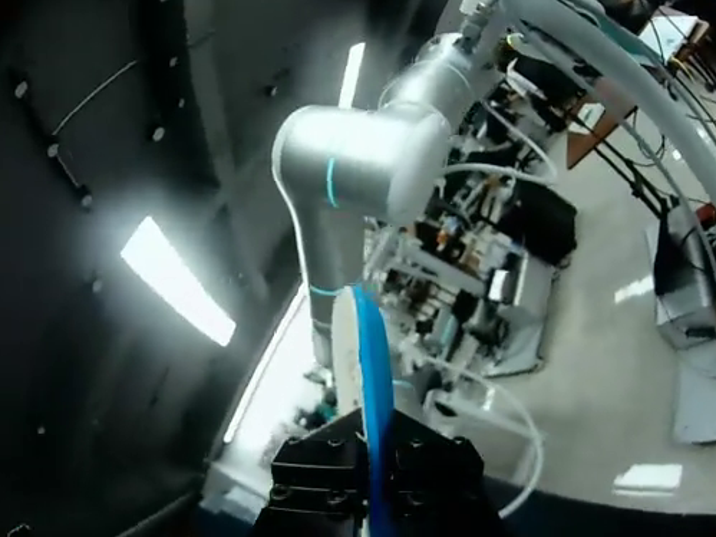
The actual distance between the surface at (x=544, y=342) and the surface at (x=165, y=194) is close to 3.27 metres.
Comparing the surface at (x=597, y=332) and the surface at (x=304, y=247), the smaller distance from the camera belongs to the surface at (x=304, y=247).
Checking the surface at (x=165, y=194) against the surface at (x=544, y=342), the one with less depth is the surface at (x=544, y=342).
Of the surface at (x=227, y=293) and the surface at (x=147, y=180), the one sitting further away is the surface at (x=227, y=293).
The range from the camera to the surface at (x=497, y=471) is 1.30 metres.
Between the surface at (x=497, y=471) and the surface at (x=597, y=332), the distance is 0.96 metres.
